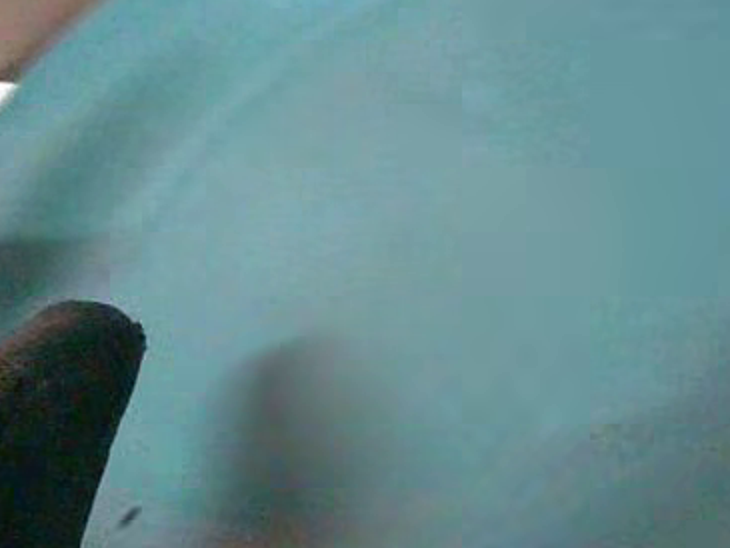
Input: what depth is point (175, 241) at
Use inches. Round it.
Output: 6 inches.
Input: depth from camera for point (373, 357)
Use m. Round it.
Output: 0.12 meters.
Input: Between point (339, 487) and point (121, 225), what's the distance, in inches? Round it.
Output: 4 inches.
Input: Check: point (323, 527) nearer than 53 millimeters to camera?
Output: No.
